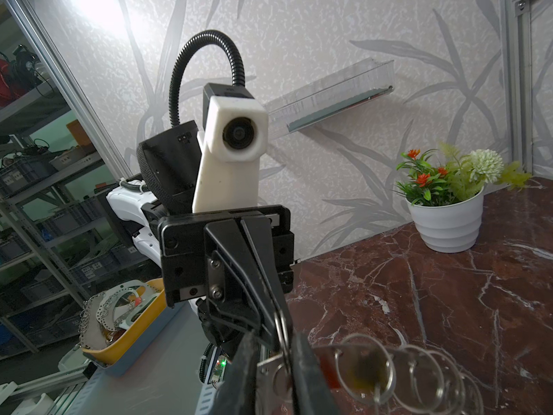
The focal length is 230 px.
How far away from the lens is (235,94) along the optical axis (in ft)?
0.466

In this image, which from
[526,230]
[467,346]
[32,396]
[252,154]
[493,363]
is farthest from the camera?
[32,396]

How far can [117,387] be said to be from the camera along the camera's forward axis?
53.1 centimetres

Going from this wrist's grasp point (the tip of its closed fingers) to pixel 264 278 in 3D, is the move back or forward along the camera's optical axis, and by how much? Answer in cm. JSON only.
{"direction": "forward", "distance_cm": 3.3}

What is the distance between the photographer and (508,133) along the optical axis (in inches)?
24.74

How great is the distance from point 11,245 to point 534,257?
134.00 inches

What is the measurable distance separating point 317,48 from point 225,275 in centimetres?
59.9

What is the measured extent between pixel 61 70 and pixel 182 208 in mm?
669

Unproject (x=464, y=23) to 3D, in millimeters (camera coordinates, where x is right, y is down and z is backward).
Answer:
(433, -396, -551)

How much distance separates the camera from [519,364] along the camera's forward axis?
301mm

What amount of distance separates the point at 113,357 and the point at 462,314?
0.737 metres

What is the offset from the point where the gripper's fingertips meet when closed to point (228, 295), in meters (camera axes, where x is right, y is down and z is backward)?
(-0.028, 0.004, -0.061)

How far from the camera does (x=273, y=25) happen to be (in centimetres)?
56.0

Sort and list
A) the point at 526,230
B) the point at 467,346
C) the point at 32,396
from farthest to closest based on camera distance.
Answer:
1. the point at 32,396
2. the point at 526,230
3. the point at 467,346

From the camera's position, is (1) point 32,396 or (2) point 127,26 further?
(1) point 32,396

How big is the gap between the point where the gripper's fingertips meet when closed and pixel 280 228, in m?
0.114

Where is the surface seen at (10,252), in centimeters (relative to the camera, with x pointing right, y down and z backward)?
(-253.9, 40.4, -215.2)

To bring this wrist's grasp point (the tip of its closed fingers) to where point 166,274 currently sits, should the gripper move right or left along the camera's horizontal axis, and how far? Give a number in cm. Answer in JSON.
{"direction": "left", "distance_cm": 7.2}

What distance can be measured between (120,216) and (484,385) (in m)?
0.568

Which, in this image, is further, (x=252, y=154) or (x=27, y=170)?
(x=27, y=170)

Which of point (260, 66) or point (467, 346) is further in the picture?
point (260, 66)

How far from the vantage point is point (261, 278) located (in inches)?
4.91

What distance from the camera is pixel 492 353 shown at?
322 mm

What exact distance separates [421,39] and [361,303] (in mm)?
587

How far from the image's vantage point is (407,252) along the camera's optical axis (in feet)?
1.770

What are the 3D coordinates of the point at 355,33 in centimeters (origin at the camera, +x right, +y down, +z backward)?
(18.6, -38.8, -56.3)

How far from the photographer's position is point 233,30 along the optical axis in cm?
56.5
